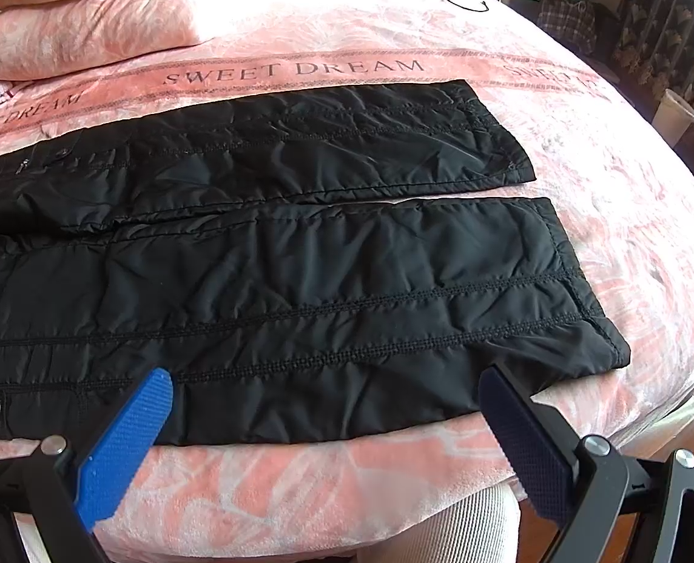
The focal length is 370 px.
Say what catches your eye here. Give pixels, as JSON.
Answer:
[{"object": "bed", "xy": [657, 207]}]

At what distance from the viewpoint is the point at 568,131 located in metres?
0.461

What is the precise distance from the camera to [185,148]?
0.364 metres

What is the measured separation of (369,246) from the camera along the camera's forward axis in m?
0.308

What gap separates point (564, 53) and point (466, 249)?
2.559ft

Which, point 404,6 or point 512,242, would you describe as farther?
point 404,6

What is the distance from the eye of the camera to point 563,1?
1357 mm

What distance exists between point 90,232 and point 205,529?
0.932 ft

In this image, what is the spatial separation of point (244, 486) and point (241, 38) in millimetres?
706

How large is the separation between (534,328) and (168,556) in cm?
32.9

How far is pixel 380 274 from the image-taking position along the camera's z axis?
0.295 metres

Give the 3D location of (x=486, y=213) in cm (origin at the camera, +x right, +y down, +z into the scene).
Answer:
(13.6, -6.5, 33.8)

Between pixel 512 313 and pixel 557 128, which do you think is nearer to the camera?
pixel 512 313

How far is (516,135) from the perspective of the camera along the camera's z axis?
1.426ft

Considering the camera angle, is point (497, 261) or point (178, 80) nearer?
point (497, 261)

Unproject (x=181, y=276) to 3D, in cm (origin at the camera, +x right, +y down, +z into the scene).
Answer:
(-13.8, -0.4, 28.9)

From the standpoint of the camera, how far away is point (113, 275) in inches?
11.14

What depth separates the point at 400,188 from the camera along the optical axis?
0.352m
